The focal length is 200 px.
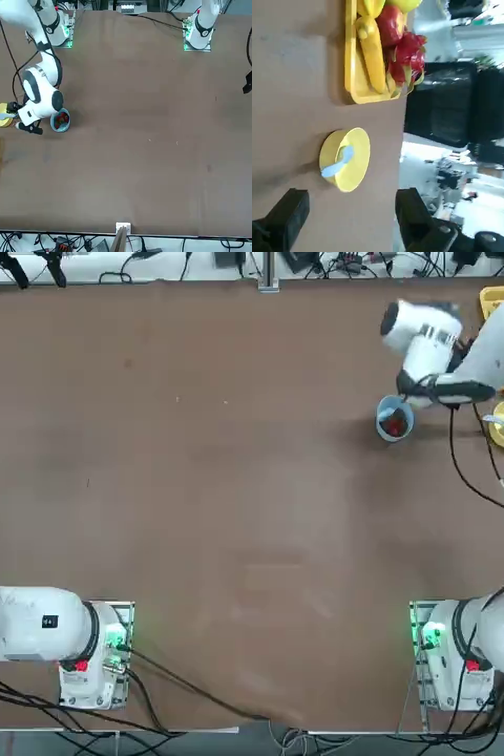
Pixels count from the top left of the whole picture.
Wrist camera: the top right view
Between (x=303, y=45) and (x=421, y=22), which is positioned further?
(x=421, y=22)

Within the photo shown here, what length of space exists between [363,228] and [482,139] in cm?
86.1

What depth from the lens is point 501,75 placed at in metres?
1.130

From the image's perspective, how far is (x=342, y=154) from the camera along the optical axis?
347 millimetres

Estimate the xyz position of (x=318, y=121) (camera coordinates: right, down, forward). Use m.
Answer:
(-0.101, -0.008, 0.341)

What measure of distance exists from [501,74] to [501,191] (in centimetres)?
604.2

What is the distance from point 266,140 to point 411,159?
3791 mm

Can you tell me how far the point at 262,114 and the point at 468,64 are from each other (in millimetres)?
1247

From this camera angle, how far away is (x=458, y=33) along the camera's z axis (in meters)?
5.764

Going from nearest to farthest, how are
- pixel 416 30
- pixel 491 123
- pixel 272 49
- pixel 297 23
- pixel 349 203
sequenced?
pixel 272 49
pixel 297 23
pixel 349 203
pixel 491 123
pixel 416 30

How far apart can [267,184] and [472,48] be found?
676.2 cm

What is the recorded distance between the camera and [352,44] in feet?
1.154

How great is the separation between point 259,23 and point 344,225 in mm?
426

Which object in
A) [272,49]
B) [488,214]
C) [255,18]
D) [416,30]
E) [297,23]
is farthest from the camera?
[488,214]

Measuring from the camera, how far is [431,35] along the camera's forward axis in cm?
409.7

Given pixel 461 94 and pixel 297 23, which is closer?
pixel 297 23

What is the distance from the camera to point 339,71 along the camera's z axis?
14.81 inches

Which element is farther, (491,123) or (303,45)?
(491,123)

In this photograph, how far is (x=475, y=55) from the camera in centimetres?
606.0

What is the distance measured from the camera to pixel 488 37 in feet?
18.420

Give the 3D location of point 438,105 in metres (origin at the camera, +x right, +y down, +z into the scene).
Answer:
(0.356, -0.123, 1.231)

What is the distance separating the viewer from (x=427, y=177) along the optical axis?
18.009 feet

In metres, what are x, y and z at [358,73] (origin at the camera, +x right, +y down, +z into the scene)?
(-0.041, -0.110, 0.428)
